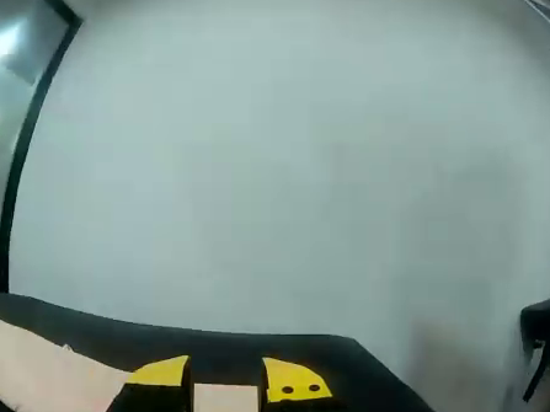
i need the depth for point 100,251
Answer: 0.621 meters
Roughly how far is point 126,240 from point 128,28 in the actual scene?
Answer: 0.985 meters
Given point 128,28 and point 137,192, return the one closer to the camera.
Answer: point 137,192
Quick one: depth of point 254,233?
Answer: 0.612 meters
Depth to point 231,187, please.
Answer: 0.639 meters
